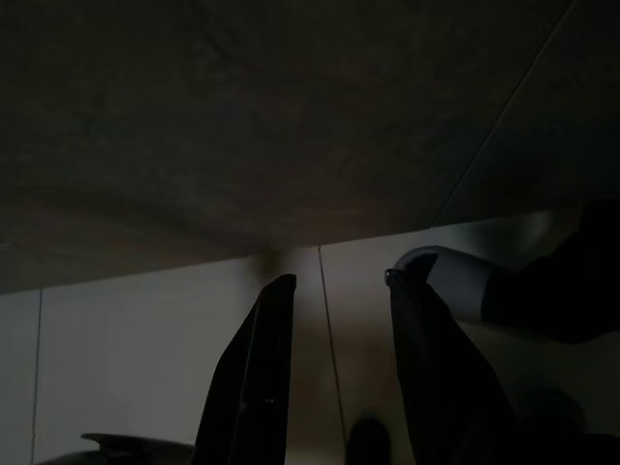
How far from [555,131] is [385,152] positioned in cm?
15.4

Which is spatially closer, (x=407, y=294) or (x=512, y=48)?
(x=407, y=294)

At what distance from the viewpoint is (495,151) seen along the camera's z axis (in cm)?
37.7

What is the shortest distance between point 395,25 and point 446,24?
0.092 ft

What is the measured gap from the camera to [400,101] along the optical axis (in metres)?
0.28

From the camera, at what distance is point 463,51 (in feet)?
0.77

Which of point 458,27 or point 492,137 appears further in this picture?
point 492,137

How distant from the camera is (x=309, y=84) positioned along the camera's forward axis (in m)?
0.25

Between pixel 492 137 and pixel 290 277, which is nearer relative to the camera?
pixel 290 277

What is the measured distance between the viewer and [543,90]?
11.19 inches

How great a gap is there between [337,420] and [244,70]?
58.8 cm

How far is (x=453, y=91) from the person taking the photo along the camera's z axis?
0.894 ft

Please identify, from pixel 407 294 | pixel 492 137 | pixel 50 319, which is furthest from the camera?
pixel 50 319

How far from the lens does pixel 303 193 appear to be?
0.43 meters

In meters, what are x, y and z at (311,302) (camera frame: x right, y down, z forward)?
(0.003, 0.141, 0.688)

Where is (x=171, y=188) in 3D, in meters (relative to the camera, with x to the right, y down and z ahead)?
(-0.132, -0.032, 0.377)

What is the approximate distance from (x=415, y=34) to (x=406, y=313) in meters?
0.18

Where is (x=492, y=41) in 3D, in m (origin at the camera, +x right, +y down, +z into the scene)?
(0.106, -0.105, 0.228)

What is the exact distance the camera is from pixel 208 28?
0.640 ft

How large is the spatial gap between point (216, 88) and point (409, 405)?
8.40 inches

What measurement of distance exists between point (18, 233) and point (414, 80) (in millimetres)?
467

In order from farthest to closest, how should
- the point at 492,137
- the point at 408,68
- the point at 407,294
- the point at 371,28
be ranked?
the point at 492,137, the point at 408,68, the point at 371,28, the point at 407,294

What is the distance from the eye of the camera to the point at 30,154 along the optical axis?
0.937ft
